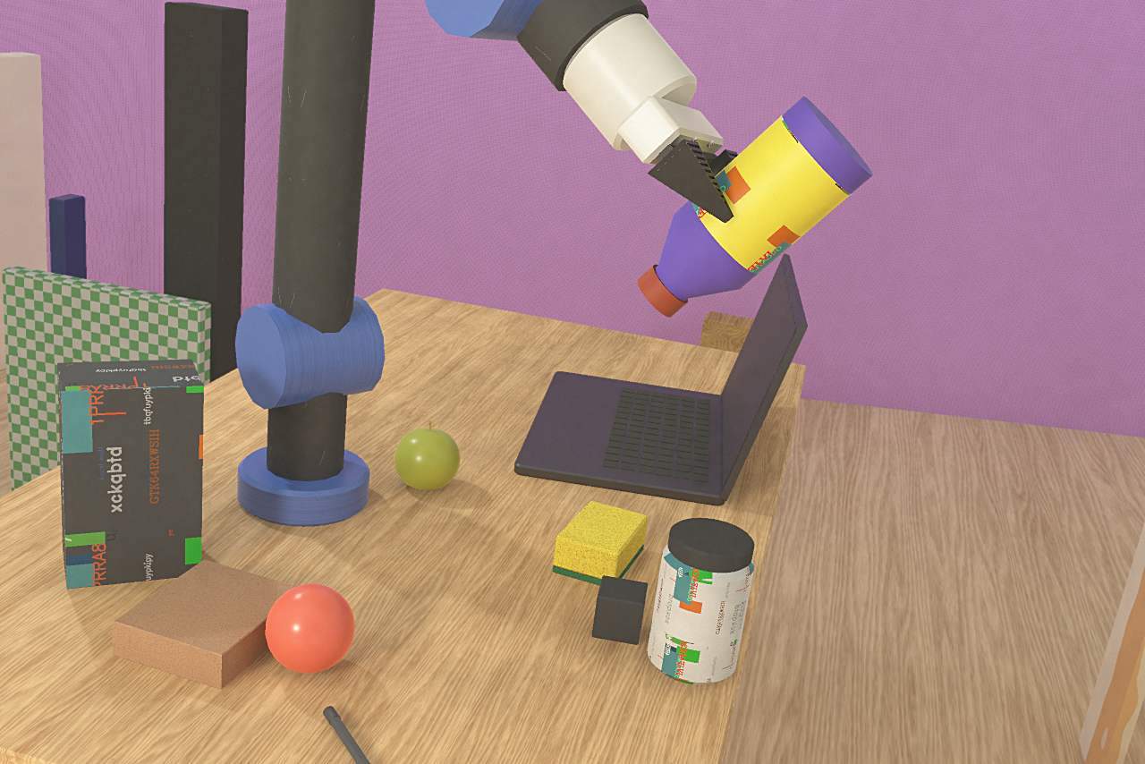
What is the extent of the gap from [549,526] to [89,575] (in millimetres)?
406

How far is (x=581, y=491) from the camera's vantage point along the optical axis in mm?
1194

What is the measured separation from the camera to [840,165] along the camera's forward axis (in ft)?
2.044

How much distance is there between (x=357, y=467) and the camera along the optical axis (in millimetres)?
1101

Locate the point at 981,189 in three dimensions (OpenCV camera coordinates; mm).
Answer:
(1407, -663, 4031)

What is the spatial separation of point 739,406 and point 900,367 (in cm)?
311.0

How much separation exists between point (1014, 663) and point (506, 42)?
2.476 m

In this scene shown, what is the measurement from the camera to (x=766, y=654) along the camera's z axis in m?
2.577

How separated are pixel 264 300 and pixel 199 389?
3.409 m

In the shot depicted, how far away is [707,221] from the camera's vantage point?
0.649 m

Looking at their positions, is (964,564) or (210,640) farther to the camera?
(964,564)

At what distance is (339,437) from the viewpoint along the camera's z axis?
106.8cm

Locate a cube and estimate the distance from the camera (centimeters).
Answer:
(619,610), 91.9 centimeters

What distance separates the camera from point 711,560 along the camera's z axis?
2.778ft

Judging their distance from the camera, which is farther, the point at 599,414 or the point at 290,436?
the point at 599,414

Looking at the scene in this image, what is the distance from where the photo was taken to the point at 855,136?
3979mm

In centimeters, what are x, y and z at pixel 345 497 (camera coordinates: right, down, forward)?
(-20.5, 10.5, 106.0)

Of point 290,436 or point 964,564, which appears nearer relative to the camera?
point 290,436
